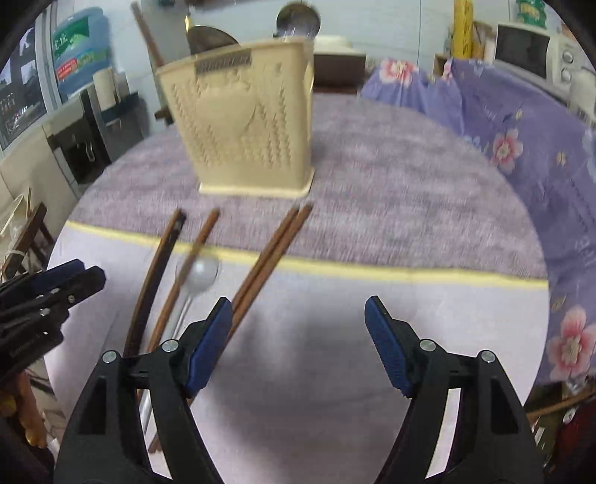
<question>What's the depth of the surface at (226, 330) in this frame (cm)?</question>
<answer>10.0 centimeters.</answer>
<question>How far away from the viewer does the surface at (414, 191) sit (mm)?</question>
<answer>233 millimeters.</answer>
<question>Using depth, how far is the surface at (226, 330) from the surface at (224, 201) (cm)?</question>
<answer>17.2 centimeters.</answer>
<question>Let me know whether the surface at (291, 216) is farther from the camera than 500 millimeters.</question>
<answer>No.</answer>
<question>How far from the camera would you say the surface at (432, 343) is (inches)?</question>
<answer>2.8 inches.</answer>
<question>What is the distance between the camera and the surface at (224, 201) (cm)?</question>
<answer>24.1 centimeters.</answer>
